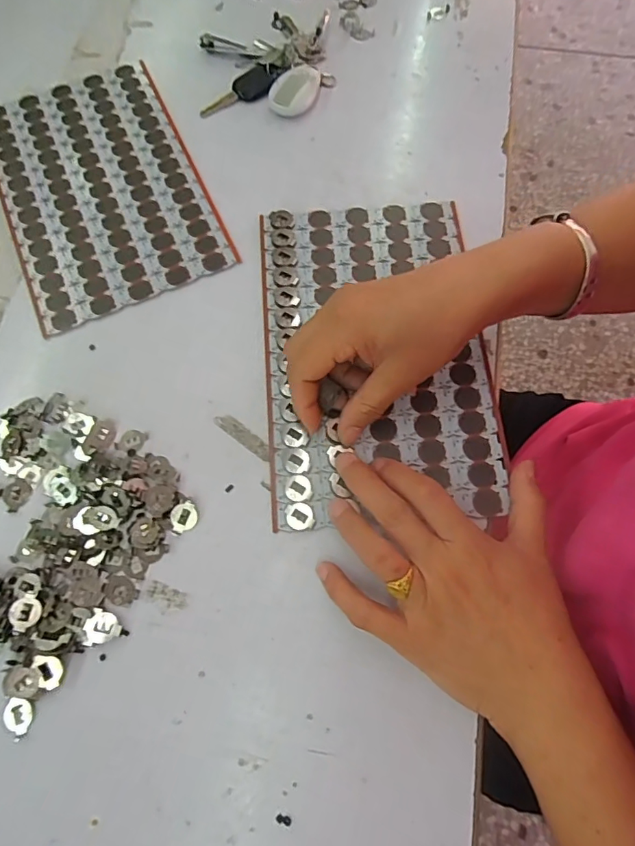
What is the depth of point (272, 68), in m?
0.432
